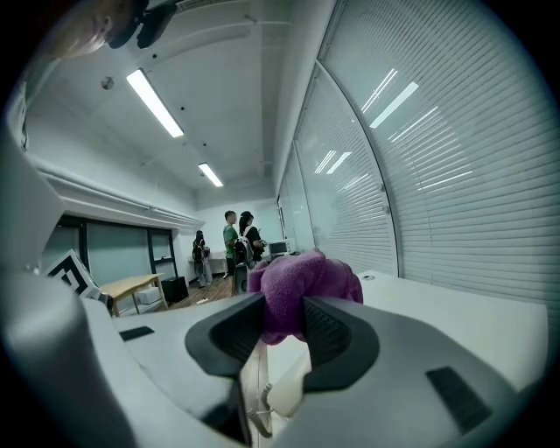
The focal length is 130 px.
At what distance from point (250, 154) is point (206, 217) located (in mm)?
2736

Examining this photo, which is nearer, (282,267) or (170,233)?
(282,267)

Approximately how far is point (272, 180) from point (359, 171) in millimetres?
4584

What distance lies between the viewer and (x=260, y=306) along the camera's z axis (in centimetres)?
9.1

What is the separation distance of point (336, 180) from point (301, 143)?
92.5 centimetres

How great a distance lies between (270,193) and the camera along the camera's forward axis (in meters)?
4.902

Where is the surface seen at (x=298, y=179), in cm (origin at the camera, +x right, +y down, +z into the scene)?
(24.5, -65.9, 183.2)

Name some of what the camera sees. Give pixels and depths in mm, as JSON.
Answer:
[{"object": "bunched purple terry cloth", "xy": [302, 279], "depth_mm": 99}]

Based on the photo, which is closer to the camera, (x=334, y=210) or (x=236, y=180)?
(x=334, y=210)

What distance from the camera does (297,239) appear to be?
252.3 cm

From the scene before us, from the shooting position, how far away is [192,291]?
9.438 feet

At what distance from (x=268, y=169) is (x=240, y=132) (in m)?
1.924

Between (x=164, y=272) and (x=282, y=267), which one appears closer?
(x=282, y=267)

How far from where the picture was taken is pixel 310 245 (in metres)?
1.783

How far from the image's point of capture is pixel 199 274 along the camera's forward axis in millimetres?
3076

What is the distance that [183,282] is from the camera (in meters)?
2.594

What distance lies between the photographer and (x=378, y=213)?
1.926ft

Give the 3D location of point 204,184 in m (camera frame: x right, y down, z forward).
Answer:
(-2.764, -1.483, 4.222)
